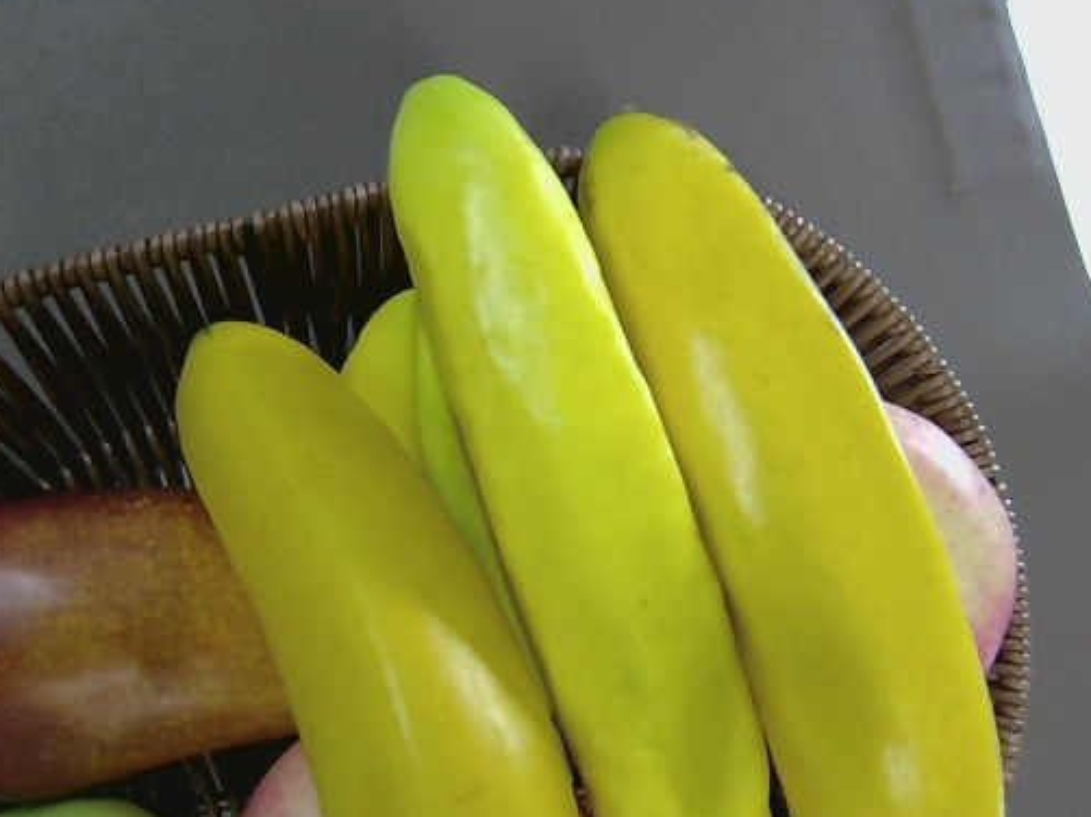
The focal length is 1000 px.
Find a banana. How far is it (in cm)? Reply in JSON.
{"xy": [826, 550], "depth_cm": 16.0}
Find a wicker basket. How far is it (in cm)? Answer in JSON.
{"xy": [31, 387], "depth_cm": 24.7}
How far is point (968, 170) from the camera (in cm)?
30.4
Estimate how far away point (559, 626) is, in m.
0.171
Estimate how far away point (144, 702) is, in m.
0.206
